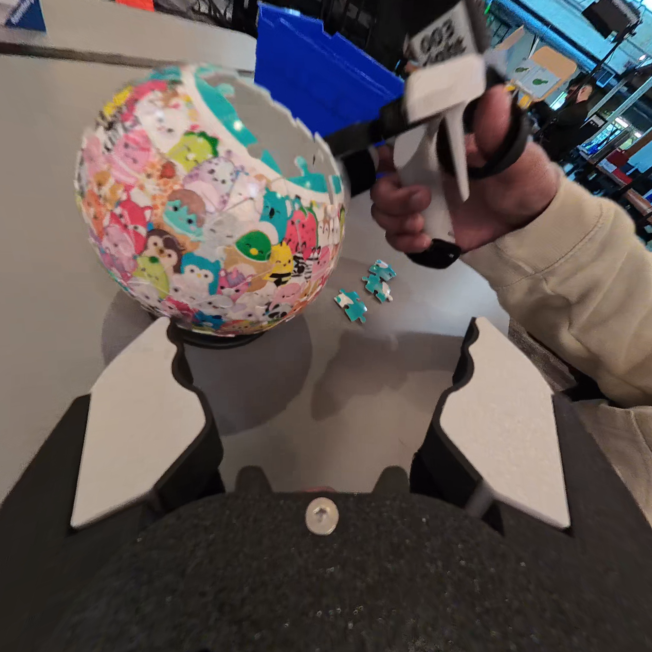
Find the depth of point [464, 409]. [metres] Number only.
0.073
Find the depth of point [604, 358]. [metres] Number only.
0.241
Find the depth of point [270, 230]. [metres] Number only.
0.107
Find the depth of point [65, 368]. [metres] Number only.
0.144
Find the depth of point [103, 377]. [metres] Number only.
0.084
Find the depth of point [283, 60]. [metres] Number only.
0.381
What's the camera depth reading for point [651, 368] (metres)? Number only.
0.236
